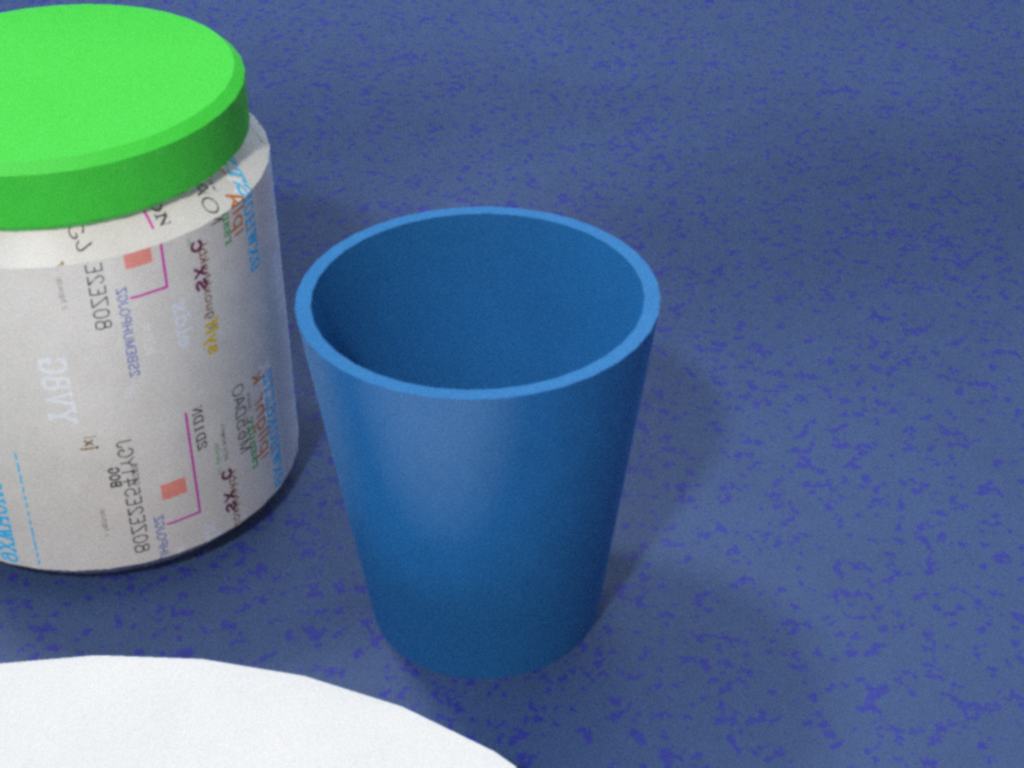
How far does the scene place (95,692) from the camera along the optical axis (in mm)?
330

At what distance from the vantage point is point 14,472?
36.2 centimetres

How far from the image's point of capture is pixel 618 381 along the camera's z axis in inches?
12.46

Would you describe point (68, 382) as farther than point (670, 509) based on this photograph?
No

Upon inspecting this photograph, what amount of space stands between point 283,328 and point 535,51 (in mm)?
253

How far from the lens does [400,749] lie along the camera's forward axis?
0.32m

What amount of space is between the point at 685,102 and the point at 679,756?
0.960 ft

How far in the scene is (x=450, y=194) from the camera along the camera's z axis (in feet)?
1.73

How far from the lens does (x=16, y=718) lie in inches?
12.84

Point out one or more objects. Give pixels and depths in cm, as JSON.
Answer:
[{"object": "cup", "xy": [480, 469], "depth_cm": 31.5}]

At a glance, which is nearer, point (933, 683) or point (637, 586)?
point (933, 683)

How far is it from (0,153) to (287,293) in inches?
6.18

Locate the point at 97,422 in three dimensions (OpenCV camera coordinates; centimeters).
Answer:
(-8.5, 0.8, 35.5)

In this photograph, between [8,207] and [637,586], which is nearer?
[8,207]

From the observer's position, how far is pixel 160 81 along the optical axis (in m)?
0.35

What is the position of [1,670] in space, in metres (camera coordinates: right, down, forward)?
(-0.098, 0.055, 0.333)

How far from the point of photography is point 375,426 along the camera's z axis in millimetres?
315

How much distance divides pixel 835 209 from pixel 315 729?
26.2 cm
